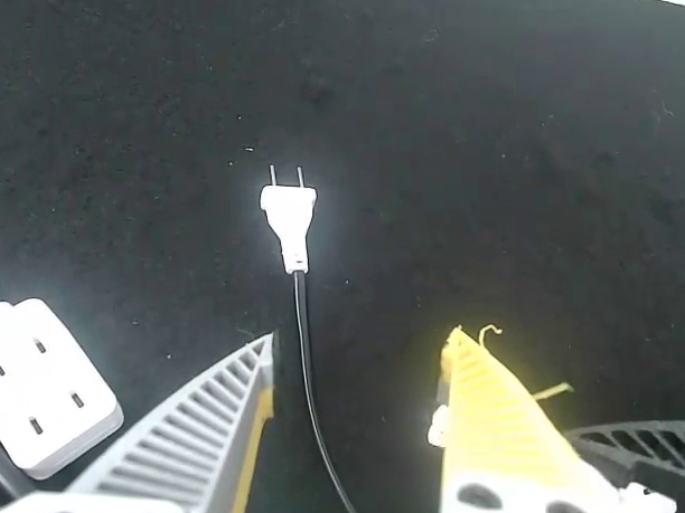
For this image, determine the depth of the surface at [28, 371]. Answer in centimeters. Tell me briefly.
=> 15.6 cm or so.
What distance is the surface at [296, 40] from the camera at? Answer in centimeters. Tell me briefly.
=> Close to 29.4 cm.
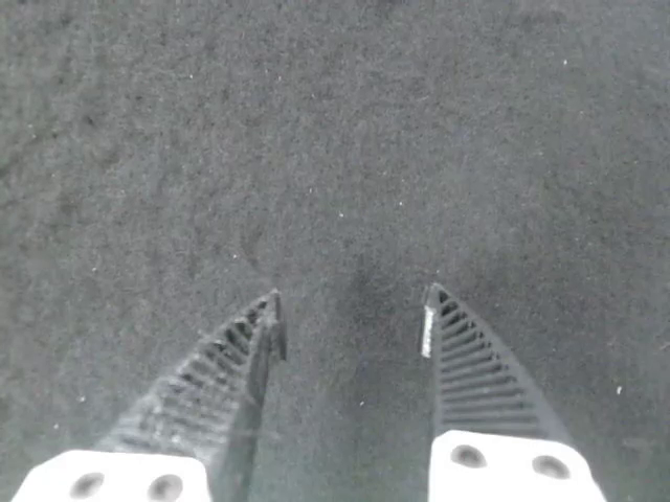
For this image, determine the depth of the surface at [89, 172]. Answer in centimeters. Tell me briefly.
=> 16.6 cm or so.
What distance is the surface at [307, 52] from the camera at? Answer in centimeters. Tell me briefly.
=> Close to 17.6 cm.
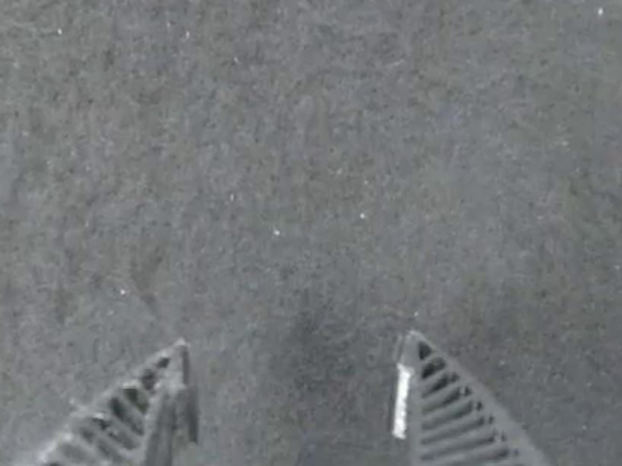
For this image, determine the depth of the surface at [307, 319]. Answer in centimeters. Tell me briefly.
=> 16.0 cm or so.
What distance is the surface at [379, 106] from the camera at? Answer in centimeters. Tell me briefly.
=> Close to 17.5 cm.
